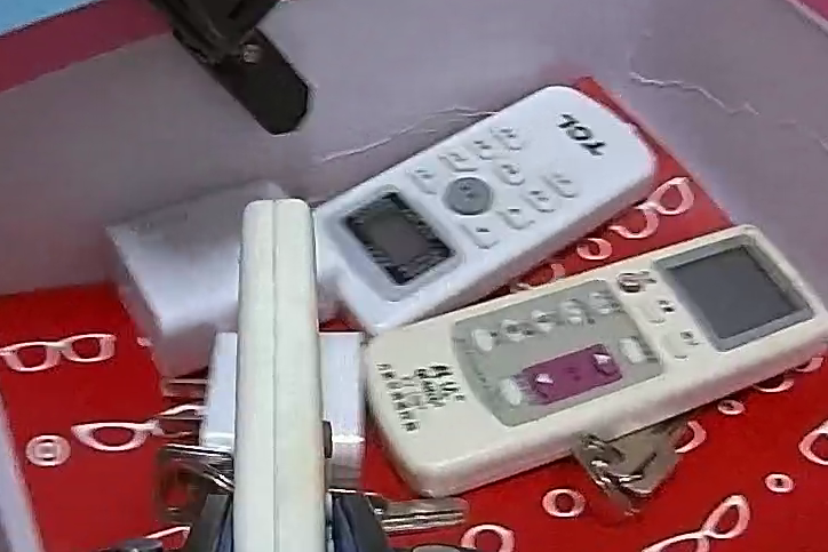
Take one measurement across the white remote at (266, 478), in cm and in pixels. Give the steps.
True size ≈ 1.4 cm
Endpoints: (234, 479), (326, 478)
Size in pixels = √((326 − 234)² + (479 − 478)²) = 92 px
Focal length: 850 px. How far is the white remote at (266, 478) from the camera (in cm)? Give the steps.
Depth = focal length × true size ÷ size in pixels = 850 × 1.4 ÷ 92 = 12.9 cm
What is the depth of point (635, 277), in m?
0.256
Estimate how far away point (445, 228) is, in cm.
27.5
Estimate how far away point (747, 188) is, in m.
0.273
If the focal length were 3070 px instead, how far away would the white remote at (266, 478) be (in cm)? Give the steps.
Depth = focal length × true size ÷ size in pixels = 3070 × 1.4 ÷ 92 = 46.7 cm
